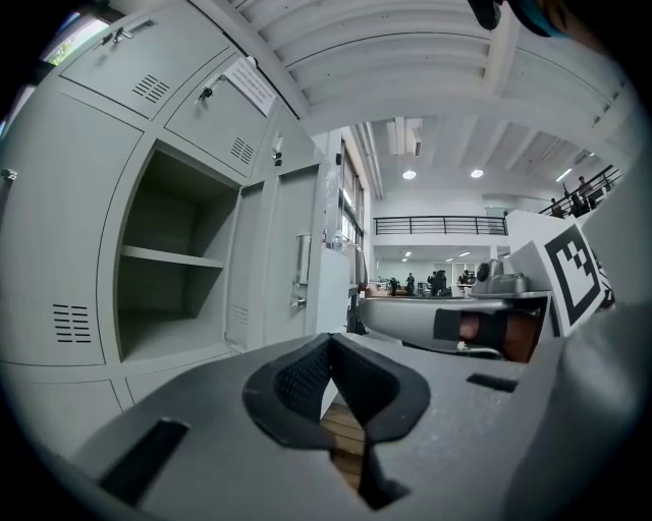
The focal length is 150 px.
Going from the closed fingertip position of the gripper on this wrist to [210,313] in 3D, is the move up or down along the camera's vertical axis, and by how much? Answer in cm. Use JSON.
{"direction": "down", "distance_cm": 11.5}

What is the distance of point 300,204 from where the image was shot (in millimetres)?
291

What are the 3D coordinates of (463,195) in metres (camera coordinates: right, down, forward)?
(5.764, -2.710, 5.009)

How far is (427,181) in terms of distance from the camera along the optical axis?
529.1 centimetres

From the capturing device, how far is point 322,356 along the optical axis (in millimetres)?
88

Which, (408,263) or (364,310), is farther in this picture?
(408,263)

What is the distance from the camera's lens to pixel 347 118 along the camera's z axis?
3.923ft

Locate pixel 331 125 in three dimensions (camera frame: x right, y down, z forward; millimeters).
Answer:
(45, -1397, 1305)

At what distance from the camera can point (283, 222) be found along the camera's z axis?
0.985 ft

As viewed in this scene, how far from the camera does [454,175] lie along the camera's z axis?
4651mm

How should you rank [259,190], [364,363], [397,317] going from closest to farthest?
[364,363], [397,317], [259,190]

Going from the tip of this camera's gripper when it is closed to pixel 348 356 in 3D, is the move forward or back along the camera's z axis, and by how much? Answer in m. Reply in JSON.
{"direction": "back", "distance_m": 0.029}

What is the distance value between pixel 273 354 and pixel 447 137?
6.10m

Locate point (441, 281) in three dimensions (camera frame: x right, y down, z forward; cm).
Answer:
(298.1, 57.4, 346.2)

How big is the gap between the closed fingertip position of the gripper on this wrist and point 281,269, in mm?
201

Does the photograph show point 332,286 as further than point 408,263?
No

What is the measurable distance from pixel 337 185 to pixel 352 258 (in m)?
1.28

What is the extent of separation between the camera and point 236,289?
33.0cm

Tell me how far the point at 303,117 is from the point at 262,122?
1296 mm

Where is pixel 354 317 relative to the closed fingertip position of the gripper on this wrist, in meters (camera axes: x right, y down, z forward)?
(0.355, 0.744, 1.887)

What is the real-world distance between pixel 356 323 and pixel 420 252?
538.9cm

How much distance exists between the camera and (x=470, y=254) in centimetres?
522.7

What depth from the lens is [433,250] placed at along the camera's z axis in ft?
18.50

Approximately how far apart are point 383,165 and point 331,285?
19.408 feet

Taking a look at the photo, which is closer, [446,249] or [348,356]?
[348,356]

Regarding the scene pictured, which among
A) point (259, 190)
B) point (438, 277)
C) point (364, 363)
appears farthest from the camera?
point (438, 277)

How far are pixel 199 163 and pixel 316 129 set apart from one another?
1635mm
